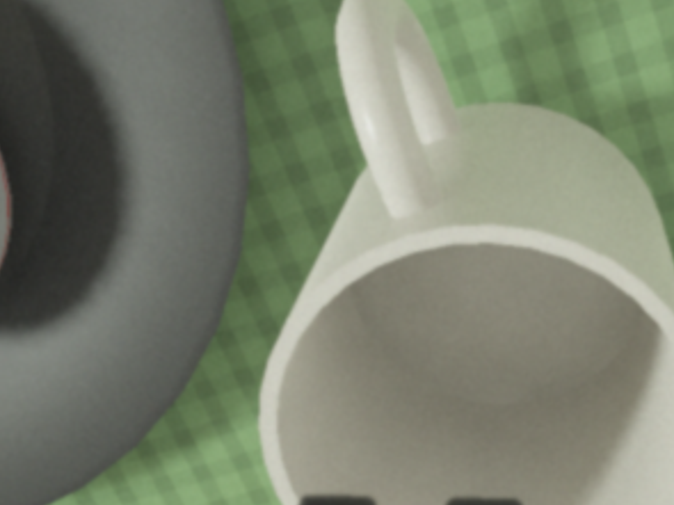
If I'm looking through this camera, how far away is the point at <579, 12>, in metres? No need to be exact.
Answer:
0.24
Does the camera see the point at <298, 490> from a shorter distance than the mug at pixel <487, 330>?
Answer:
Yes
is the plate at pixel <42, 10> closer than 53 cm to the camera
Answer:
Yes
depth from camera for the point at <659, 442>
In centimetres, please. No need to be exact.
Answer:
21
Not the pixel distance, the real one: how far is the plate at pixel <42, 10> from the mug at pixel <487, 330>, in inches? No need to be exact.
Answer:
5
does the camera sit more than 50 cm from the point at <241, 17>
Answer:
No
